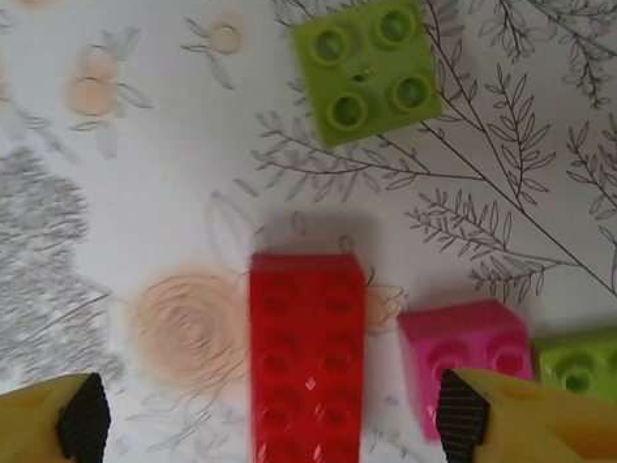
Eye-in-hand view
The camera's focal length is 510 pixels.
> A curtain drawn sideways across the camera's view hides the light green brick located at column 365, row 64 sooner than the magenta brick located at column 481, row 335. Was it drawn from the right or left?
Left
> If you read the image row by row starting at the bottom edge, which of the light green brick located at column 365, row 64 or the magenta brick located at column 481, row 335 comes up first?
The magenta brick
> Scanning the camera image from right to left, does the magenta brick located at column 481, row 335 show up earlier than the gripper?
Yes
